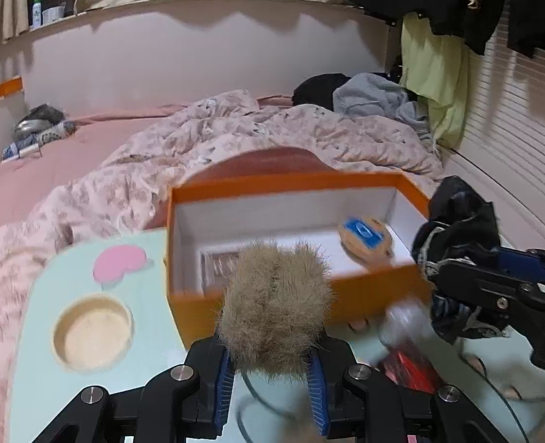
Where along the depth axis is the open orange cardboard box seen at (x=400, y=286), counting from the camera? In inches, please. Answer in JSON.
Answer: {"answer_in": 8.1}
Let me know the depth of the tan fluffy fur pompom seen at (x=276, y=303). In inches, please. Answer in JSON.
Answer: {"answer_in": 3.6}
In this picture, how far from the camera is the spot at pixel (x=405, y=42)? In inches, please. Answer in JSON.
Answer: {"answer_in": 36.8}
